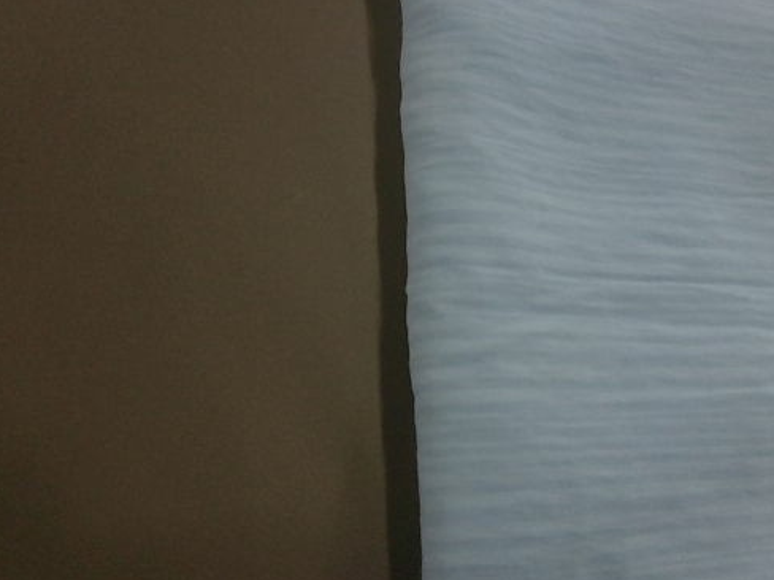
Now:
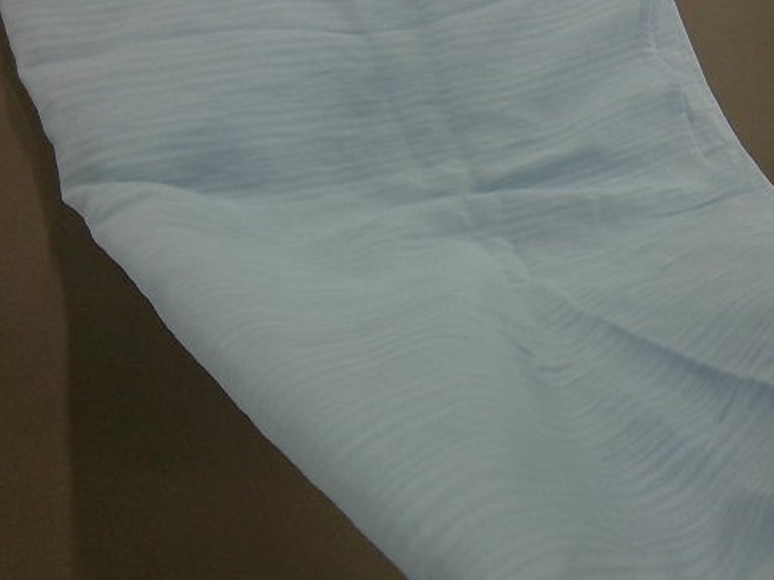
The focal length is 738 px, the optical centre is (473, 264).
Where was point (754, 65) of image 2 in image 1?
out of view
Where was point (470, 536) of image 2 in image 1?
out of view
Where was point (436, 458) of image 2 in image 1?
out of view
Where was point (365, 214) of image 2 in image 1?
out of view
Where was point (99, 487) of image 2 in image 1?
out of view
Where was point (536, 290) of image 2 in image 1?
out of view
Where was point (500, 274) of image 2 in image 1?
out of view
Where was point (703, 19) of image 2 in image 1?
out of view
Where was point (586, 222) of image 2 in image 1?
out of view
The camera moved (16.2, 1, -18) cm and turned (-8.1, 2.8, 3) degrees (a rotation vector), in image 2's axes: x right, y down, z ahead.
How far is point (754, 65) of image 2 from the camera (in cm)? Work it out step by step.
Same point in image 1: out of view, so can't triangulate
Depth ≈ 49.9 cm
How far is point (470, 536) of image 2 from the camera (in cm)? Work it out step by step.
Same point in image 1: out of view, so can't triangulate
Depth ≈ 23.8 cm
